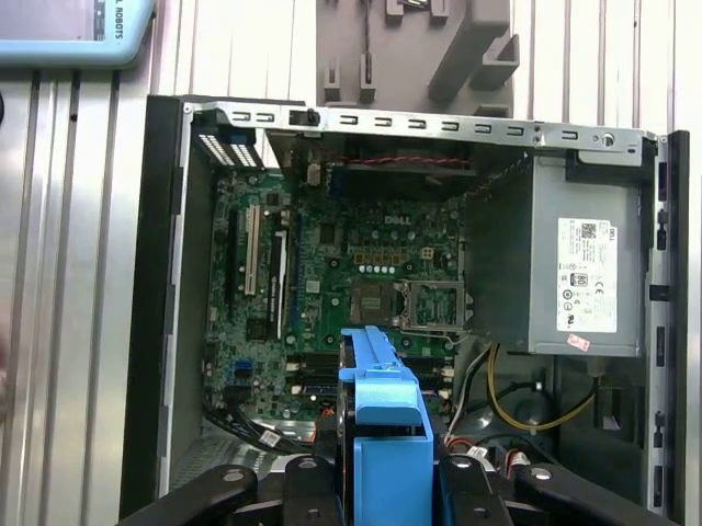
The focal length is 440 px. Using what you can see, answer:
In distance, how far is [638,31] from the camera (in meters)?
0.48

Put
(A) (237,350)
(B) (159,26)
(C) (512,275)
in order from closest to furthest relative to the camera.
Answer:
(C) (512,275) → (A) (237,350) → (B) (159,26)

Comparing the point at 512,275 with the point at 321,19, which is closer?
the point at 512,275

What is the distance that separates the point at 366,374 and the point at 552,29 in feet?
1.64

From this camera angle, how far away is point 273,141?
337 millimetres

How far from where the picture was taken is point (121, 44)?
1.359 feet

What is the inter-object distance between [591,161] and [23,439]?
55.9 cm

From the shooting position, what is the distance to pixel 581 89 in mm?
472

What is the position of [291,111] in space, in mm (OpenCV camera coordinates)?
(-36, -100, 277)

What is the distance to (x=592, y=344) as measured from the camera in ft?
0.97

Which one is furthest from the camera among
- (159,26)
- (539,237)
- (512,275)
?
(159,26)

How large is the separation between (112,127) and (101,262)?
0.462 feet

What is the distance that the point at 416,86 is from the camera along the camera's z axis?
45.4 centimetres

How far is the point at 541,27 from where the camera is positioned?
1.555 ft

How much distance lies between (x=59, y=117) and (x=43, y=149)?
0.121 ft

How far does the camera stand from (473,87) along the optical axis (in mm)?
457

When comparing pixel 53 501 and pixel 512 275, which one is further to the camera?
pixel 53 501

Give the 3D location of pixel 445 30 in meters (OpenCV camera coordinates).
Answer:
(0.103, -0.252, 0.458)

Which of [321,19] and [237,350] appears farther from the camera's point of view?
[321,19]

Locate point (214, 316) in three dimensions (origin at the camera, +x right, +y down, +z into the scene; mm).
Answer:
(-128, 46, 415)

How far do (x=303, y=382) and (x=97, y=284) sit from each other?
0.763ft

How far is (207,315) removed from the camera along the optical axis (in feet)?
1.37

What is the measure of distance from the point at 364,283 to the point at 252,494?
0.33m
